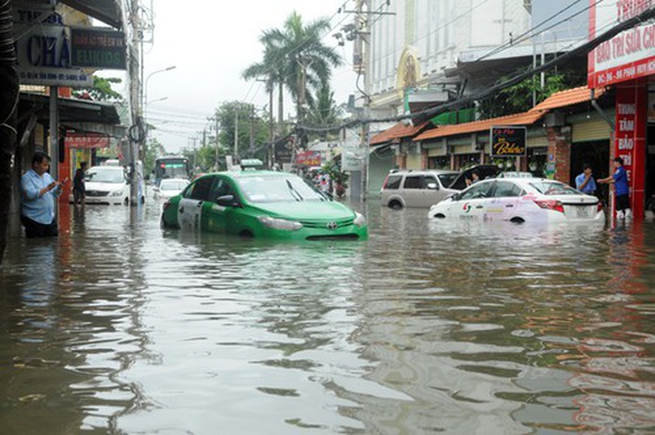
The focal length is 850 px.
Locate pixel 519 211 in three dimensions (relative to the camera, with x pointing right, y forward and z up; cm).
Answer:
(426, 1878, 14)

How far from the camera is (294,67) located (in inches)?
2354

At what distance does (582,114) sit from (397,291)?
19.9 meters

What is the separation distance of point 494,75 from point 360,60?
45.7 feet

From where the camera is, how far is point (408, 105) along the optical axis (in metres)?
42.6

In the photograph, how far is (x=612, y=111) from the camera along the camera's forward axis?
82.0 feet

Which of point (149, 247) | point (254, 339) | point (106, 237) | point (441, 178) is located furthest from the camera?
point (441, 178)

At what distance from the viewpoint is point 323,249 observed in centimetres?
1195

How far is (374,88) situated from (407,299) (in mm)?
51517

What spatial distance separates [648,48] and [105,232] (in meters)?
12.8

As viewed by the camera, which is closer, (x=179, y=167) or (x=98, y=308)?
(x=98, y=308)

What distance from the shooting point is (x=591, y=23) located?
23.8 meters

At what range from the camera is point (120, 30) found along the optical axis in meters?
15.2

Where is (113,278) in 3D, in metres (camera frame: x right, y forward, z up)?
(-2.32, 9.22, -0.66)

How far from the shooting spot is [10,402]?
4148 mm

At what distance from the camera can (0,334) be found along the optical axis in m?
5.88

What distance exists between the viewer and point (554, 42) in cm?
3142

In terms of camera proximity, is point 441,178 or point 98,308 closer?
point 98,308

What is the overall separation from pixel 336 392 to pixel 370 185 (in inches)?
2047

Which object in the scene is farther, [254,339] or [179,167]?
[179,167]

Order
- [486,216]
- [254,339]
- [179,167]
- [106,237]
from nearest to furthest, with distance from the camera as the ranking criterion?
[254,339], [106,237], [486,216], [179,167]

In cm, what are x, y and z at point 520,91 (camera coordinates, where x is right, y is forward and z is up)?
(739, 3247, 480)

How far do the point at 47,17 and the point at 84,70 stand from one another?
1.47 m
